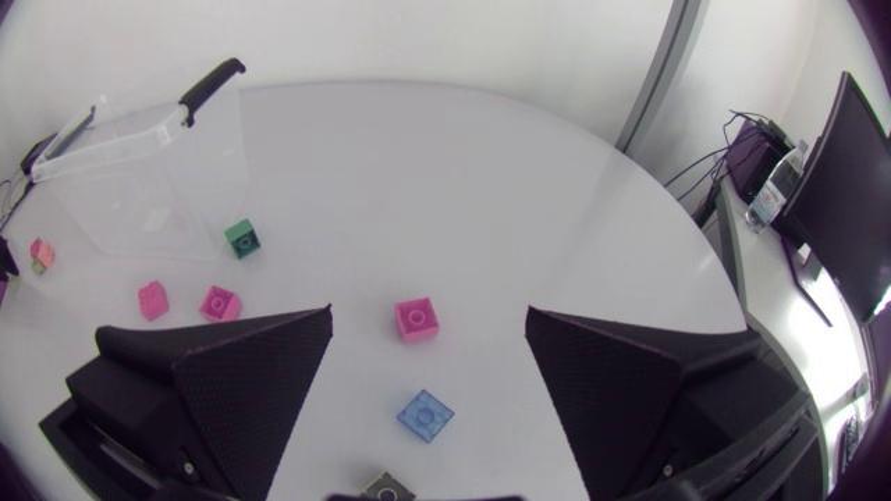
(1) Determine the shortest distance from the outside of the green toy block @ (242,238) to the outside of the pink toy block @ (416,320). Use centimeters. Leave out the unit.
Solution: 16.7
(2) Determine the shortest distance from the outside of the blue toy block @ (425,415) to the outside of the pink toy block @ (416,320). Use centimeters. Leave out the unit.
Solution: 4.9
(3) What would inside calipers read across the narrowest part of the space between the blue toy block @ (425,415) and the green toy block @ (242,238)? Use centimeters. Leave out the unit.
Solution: 22.6
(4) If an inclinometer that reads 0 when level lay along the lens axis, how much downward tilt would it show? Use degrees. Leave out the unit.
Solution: 50
